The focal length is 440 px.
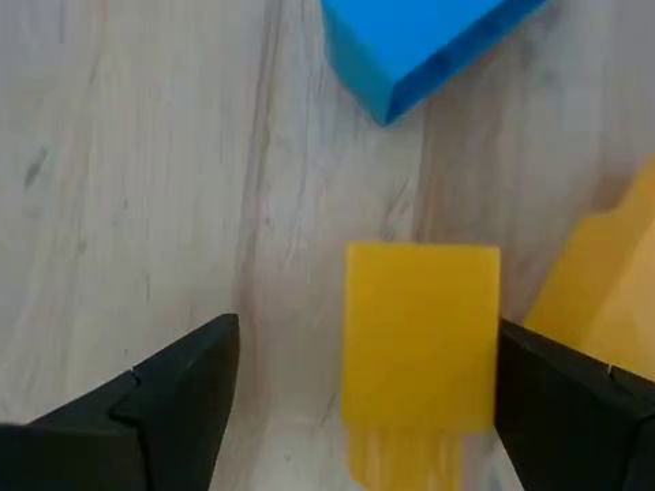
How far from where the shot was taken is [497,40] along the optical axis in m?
0.12

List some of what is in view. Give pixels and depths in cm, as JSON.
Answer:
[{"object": "small yellow brick", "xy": [423, 340], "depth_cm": 9.4}]

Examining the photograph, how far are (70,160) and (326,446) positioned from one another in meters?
0.12

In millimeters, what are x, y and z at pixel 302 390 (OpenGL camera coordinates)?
(-8, -43, -129)

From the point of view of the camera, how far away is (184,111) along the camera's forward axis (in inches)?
5.13

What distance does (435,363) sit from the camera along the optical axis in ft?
0.31

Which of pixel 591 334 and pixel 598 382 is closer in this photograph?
pixel 598 382

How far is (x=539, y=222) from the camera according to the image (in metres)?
0.13

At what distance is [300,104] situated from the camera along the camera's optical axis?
5.12 inches

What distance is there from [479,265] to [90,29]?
0.13 m

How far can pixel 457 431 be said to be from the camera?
0.09 m

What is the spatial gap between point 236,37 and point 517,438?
0.13 m

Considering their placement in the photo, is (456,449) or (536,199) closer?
(456,449)

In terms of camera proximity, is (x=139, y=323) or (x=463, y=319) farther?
(x=139, y=323)

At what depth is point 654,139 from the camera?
130 millimetres

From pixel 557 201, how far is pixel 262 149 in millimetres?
87

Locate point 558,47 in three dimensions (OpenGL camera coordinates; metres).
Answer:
(0.067, 0.057, -0.130)

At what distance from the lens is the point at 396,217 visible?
0.13 metres
